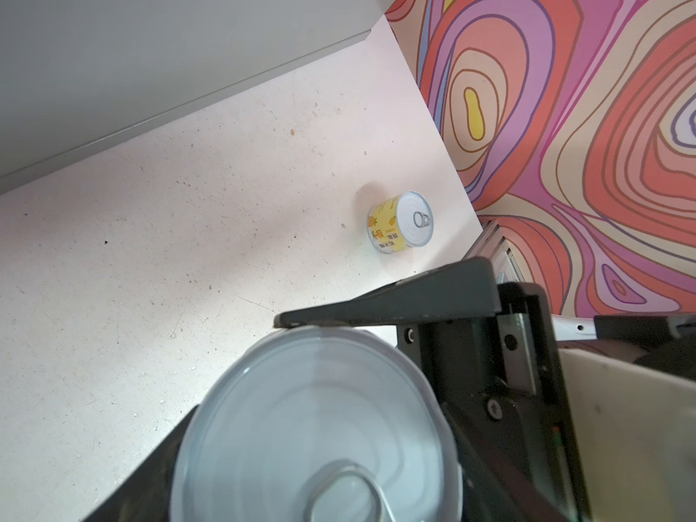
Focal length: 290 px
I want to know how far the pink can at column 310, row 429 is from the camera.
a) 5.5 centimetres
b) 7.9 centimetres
b
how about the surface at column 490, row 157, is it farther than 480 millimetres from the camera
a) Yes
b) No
a
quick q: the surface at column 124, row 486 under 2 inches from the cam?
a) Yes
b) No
b
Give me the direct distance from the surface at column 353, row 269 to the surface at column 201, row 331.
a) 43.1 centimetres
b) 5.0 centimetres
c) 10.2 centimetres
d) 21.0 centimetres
d
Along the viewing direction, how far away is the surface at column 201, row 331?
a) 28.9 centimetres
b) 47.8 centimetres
a
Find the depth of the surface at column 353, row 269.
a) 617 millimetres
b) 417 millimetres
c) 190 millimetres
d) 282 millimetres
b
